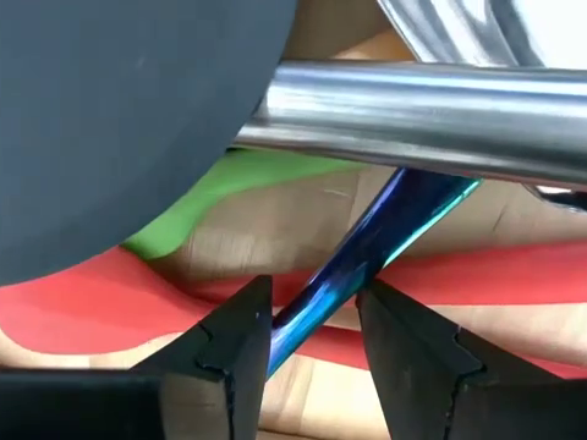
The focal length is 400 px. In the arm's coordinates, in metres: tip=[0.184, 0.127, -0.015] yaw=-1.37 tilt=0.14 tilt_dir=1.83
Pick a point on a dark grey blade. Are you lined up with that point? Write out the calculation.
Dark grey blade: pixel (67, 122)
Where the gripper would land: (315, 293)
Offset right in the image ≈ -0.036 m
Offset up in the image ≈ 0.050 m
Image right, in the arm's axes = (cos(yaw), sin(yaw)) = (cos(-1.37), sin(-1.37)) = (0.199, -0.980)
Image up, in the arm's axes = (-sin(yaw), cos(yaw)) = (0.980, 0.199)
Move = offset right · image right + offset up · image up = -0.036 · (0.199, -0.980) + 0.050 · (0.980, 0.199) = (0.042, 0.045) m
Target = tip + move = (0.184, 0.127) + (0.042, 0.045) = (0.226, 0.172) m
Length of the move = √(0.042² + 0.045²) = 0.062 m
Lined up (within 0.02 m)? 0.062 ≥ 0.02, so no
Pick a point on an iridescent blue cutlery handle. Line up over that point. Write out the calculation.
Iridescent blue cutlery handle: pixel (373, 245)
Where the gripper would land: (315, 293)
Offset right in the image ≈ 0.013 m
Offset up in the image ≈ 0.020 m
Image right, in the arm's axes = (cos(yaw), sin(yaw)) = (cos(-1.37), sin(-1.37)) = (0.199, -0.980)
Image up, in the arm's axes = (-sin(yaw), cos(yaw)) = (0.980, 0.199)
Move = offset right · image right + offset up · image up = 0.013 · (0.199, -0.980) + 0.020 · (0.980, 0.199) = (0.022, -0.009) m
Target = tip + move = (0.184, 0.127) + (0.022, -0.009) = (0.206, 0.118) m
Length of the move = √(0.022² + (-0.009)²) = 0.024 m
Lined up before moving (within 0.02 m)? 0.024 ≥ 0.02, so no
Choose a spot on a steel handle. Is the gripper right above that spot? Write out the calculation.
Steel handle: pixel (471, 104)
Where the gripper would land: (315, 293)
Offset right in the image ≈ 0.023 m
Offset up in the image ≈ 0.052 m
Image right, in the arm's axes = (cos(yaw), sin(yaw)) = (cos(-1.37), sin(-1.37)) = (0.199, -0.980)
Image up, in the arm's axes = (-sin(yaw), cos(yaw)) = (0.980, 0.199)
Move = offset right · image right + offset up · image up = 0.023 · (0.199, -0.980) + 0.052 · (0.980, 0.199) = (0.056, -0.012) m
Target = tip + move = (0.184, 0.127) + (0.056, -0.012) = (0.240, 0.115) m
Length of the move = √(0.056² + (-0.012)²) = 0.057 m
Lined up (within 0.02 m)? 0.057 ≥ 0.02, so no
